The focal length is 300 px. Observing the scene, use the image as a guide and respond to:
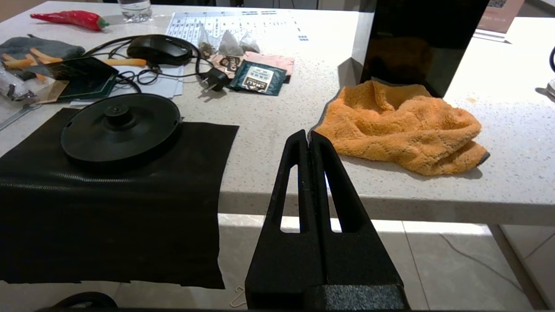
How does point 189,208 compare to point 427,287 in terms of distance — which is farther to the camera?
point 427,287

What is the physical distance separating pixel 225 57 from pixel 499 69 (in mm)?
491

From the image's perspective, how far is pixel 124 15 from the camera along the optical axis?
67.5 centimetres

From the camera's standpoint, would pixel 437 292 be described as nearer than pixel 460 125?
No

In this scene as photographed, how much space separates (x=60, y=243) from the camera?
32.5 centimetres

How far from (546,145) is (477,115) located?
0.086 m

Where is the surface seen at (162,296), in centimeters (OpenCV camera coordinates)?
(-40.7, 50.0, 105.4)

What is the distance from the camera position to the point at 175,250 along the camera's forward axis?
33.6 cm

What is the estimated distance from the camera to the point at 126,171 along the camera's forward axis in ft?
1.043

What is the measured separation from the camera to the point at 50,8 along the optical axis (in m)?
0.739

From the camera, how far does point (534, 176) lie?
12.94 inches

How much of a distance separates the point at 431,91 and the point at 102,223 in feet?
1.537

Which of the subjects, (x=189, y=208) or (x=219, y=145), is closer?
(x=189, y=208)

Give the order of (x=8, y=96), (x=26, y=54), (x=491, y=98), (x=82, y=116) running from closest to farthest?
(x=82, y=116)
(x=8, y=96)
(x=491, y=98)
(x=26, y=54)

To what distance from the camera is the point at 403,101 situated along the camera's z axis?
1.334 ft

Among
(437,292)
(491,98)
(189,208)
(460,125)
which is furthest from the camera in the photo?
(437,292)

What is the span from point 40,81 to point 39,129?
0.467 feet

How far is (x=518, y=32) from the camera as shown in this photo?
2.116 feet

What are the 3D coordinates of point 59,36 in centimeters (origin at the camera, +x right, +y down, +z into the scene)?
(-44.4, -24.4, 60.7)

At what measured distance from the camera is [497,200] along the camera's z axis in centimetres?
30.3

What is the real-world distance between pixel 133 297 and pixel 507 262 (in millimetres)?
1442

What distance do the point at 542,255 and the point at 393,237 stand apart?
501mm

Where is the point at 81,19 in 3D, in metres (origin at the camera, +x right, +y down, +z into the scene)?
(-0.415, -0.288, 0.629)
